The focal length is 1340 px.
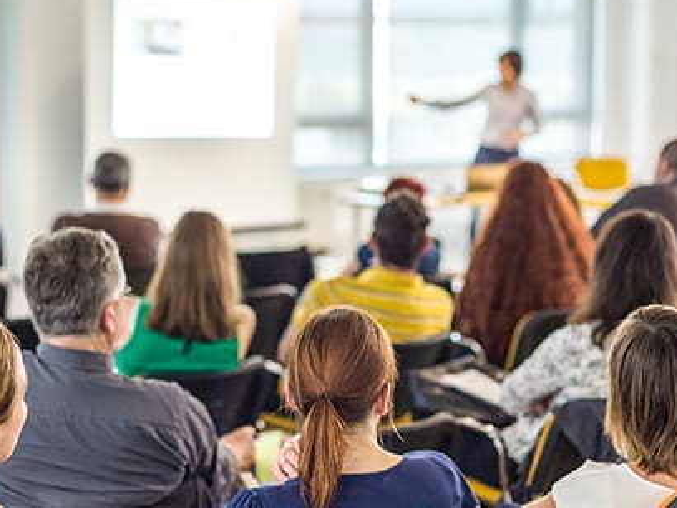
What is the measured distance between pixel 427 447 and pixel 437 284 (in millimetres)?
2218

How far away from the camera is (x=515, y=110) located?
9.73 meters

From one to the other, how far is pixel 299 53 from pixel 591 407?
7850 millimetres

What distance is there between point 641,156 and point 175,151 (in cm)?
535

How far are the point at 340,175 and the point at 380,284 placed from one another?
670 centimetres

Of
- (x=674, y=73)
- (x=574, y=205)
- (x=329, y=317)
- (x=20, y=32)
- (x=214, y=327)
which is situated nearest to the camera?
(x=329, y=317)

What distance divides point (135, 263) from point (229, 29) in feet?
12.5

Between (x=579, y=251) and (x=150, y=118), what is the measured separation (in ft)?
14.9

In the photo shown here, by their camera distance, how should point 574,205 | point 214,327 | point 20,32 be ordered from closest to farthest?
1. point 214,327
2. point 574,205
3. point 20,32

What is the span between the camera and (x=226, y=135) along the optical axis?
9129 millimetres

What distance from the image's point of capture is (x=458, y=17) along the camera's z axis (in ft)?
38.0

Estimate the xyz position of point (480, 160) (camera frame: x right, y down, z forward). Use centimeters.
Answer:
(104, -69, 985)

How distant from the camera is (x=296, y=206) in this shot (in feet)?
32.8

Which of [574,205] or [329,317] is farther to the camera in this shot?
[574,205]

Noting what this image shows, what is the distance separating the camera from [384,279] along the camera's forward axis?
169 inches

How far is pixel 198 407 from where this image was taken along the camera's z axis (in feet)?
9.14

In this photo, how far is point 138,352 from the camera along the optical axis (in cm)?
388

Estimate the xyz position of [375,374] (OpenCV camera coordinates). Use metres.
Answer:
(0.06, 0.19, 2.15)

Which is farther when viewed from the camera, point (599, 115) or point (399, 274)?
point (599, 115)

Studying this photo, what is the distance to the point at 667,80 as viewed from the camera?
12468mm

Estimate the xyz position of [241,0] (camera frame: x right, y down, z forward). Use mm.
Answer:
(-656, -1712, 9022)

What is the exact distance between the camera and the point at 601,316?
11.4ft

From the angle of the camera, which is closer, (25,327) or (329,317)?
(329,317)
